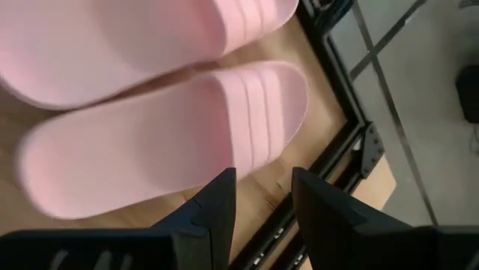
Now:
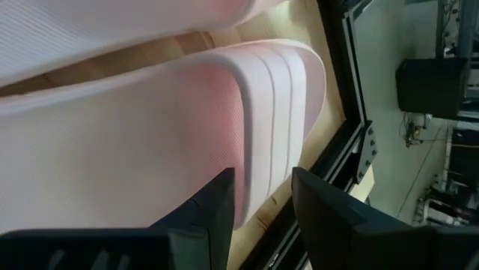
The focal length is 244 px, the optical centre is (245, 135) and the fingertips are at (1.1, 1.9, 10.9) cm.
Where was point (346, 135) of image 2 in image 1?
[345, 134]
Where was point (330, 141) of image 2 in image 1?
[332, 141]
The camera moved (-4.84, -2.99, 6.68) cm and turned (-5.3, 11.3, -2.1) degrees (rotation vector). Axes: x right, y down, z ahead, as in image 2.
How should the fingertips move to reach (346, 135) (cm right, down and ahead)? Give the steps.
Match in image 1: (345, 134)
Lens distortion: small
Without the rotation = (345, 134) rotated by (5.3, -11.3, 2.1) degrees = (293, 115)
Shift in x = 293 - 346 = -53 px
Pixels from centre = 293 - 245 = 48 px
Depth = (focal length * move right - pixels from centre * move ahead) / shift = (244 * (-4.84) - 48 * 6.68) / (-53) = (-1180.96 - 320.64) / (-53) = -1501.6 / (-53) = 28.3 cm
Right of the camera = (x - centre x) * depth / focal length = (346 - 245) * 28.3 / 244 = 11.7 cm
Down from the camera = (y - centre y) * depth / focal length = (135 - 135) * 28.3 / 244 = 0.0 cm
From the fingertips = (right, down, depth) - fingertips = (11.7, 0.0, 28.3) - (1.1, 1.9, 10.9) = (10.6, -1.9, 17.4) cm
Between the fingers? no
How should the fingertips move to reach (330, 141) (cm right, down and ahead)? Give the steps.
Match in image 1: (332, 141)
Lens distortion: small
Without the rotation = (332, 141) rotated by (5.3, -11.3, 2.1) degrees = (281, 121)
Shift in x = 281 - 330 = -49 px
Pixels from centre = 281 - 245 = 36 px
Depth = (focal length * move right - pixels from centre * move ahead) / shift = (244 * (-4.84) - 36 * 6.68) / (-49) = (-1180.96 - 240.48) / (-49) = -1421.44 / (-49) = 29.0 cm
Right of the camera = (x - centre x) * depth / focal length = (330 - 245) * 29.0 / 244 = 10.1 cm
Down from the camera = (y - centre y) * depth / focal length = (141 - 135) * 29.0 / 244 = 0.7 cm
From the fingertips = (right, down, depth) - fingertips = (10.1, 0.7, 29.0) - (1.1, 1.9, 10.9) = (9.0, -1.2, 18.1) cm
Between the fingers? no
